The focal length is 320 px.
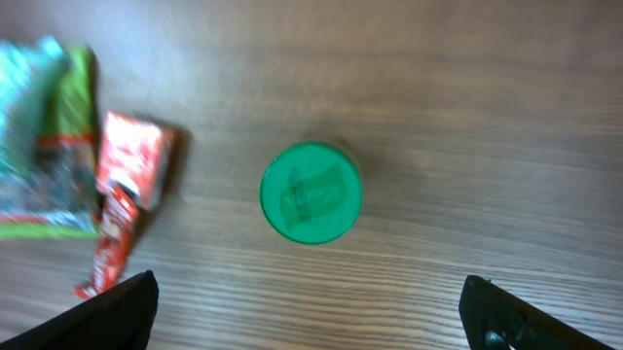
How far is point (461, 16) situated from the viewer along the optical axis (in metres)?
0.245

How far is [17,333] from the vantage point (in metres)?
0.357

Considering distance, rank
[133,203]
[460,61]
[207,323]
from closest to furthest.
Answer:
[460,61] → [133,203] → [207,323]

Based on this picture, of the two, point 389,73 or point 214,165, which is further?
point 214,165

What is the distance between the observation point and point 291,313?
30.5 cm

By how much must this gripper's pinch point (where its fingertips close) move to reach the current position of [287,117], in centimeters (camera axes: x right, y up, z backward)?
(-1.8, 8.4, -18.1)

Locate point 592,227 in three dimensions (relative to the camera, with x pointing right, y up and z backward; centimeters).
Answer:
(23.4, -4.4, -25.7)

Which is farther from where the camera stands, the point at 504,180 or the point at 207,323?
the point at 207,323

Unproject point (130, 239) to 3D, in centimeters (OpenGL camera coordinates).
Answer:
(-17.2, -6.3, -30.3)

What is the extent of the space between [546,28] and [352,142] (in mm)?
170

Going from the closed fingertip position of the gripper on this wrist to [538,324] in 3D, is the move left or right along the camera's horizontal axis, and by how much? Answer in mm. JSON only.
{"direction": "right", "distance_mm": 48}

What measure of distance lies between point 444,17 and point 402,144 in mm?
104

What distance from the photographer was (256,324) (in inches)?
12.31

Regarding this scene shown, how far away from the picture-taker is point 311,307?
11.87 inches

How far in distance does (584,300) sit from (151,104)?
41.9cm

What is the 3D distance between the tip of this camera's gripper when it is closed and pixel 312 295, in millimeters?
220

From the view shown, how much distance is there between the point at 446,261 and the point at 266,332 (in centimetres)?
18.6

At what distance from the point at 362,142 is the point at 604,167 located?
0.628ft

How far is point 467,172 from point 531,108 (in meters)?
0.069

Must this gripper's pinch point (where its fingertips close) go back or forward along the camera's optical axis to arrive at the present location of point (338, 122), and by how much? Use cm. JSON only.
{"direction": "forward", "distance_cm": 17.6}

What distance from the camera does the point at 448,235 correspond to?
0.273 m

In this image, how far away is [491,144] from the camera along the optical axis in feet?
0.844

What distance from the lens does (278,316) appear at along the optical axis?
308 mm

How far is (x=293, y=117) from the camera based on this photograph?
0.902 ft

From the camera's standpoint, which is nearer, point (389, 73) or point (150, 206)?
point (389, 73)

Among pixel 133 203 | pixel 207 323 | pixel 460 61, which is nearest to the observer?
pixel 460 61

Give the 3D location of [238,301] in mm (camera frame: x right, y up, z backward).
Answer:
(-70, -126, -311)
